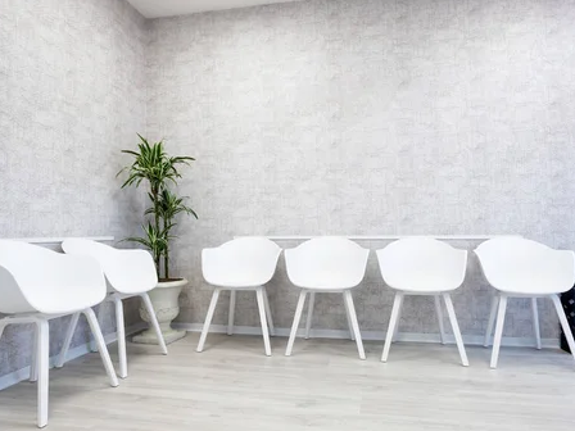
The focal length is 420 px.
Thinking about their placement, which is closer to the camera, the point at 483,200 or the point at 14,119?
the point at 14,119

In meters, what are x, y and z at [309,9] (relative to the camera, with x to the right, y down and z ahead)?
(0.19, -1.77, 3.65)

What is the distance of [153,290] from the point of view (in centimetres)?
325

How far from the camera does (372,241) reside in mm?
3424

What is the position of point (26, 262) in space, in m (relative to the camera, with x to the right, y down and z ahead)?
(-1.41, 0.25, 2.28)

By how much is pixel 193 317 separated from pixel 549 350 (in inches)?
110

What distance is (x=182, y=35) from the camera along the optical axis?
3.89 metres

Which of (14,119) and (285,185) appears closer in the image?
(14,119)

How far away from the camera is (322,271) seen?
3.27 m

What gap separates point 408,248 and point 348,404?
143 centimetres

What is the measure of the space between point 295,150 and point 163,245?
135 centimetres

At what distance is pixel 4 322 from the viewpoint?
2.02m

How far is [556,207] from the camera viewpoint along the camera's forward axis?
320cm

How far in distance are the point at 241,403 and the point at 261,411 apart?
0.14 metres

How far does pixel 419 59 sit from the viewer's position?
3.44 metres

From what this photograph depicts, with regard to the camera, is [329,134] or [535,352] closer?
[535,352]

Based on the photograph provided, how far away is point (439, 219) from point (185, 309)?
2280 millimetres

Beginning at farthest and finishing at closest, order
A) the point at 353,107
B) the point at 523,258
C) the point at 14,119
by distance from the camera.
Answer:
the point at 353,107, the point at 523,258, the point at 14,119

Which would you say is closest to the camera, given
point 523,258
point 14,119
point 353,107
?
point 14,119

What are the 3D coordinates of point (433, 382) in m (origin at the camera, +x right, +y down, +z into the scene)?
(0.81, 0.93, 2.36)

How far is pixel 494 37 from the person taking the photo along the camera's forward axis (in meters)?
3.35

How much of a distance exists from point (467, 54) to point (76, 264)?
10.5ft

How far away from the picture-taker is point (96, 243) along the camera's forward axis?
2.85 meters
